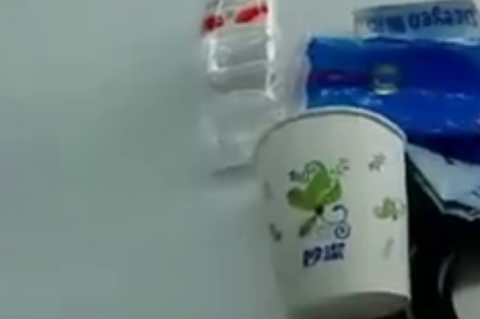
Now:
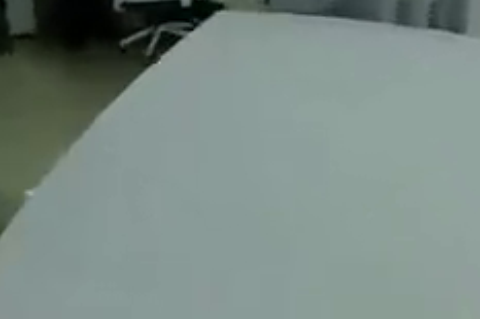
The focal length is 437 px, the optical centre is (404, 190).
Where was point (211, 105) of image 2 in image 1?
out of view
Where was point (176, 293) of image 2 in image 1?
[88, 10]
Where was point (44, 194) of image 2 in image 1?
out of view
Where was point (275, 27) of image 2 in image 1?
out of view
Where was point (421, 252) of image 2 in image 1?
out of view
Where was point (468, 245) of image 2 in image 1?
out of view
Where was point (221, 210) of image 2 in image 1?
out of view
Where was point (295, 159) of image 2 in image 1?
out of view
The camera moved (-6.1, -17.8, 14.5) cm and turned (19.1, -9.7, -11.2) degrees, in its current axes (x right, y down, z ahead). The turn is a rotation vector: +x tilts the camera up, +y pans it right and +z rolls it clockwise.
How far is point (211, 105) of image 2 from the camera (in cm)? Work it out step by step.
Same point in image 1: out of view, so can't triangulate
Depth ≈ 47.0 cm
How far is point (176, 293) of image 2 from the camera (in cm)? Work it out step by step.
Same point in image 1: (88, 10)
Lens distortion: too large to triangulate
Depth ≈ 26.8 cm
